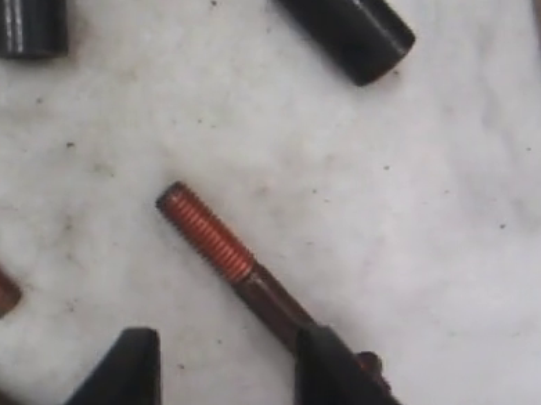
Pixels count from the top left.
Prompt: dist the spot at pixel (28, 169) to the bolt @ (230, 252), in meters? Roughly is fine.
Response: Somewhere around 0.05 m.

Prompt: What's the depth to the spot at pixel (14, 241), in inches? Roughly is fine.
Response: Roughly 6 in from the viewpoint.

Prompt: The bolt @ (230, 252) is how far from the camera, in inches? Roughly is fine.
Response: The bolt @ (230, 252) sits about 6 in away.

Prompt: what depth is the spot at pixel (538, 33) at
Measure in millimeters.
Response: Depth: 179 mm.

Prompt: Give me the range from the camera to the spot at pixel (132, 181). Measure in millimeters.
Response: Maybe 160 mm.

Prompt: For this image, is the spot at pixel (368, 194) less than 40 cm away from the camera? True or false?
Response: True.

